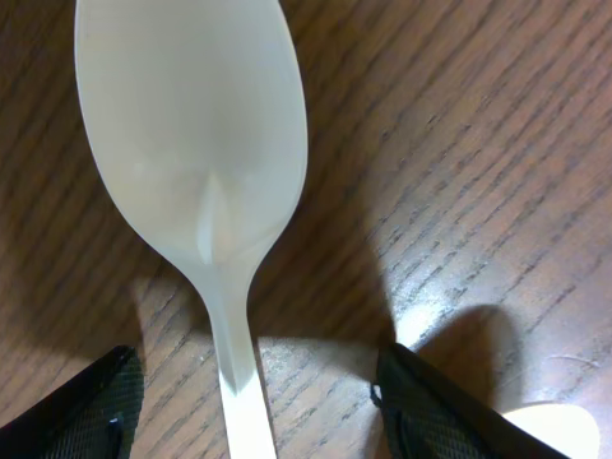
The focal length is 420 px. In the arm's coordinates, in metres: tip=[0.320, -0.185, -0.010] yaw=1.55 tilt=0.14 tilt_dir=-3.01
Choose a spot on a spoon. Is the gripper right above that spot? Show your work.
Spoon: pixel (189, 82)
Where the gripper would land: (252, 373)
Gap right in the picture ≈ -0.011 m
Gap up in the picture ≈ 0.065 m
Picture right, in the arm's axes = (cos(yaw), sin(yaw)) = (cos(1.55), sin(1.55)) = (0.021, 1.000)
Picture up, in the arm's axes = (-sin(yaw), cos(yaw)) = (-1.000, 0.021)
Move = gap right × picture right + gap up × picture up = -0.011 × (0.021, 1.000) + 0.065 × (-1.000, 0.021) = (-0.065, -0.010) m
New position = tip + move = (0.320, -0.185) + (-0.065, -0.010) = (0.255, -0.195) m
Length of the move = √((-0.065)² + (-0.010)²) = 0.066 m
Lined up (within 0.02 m)? 0.066 ≥ 0.02, so no
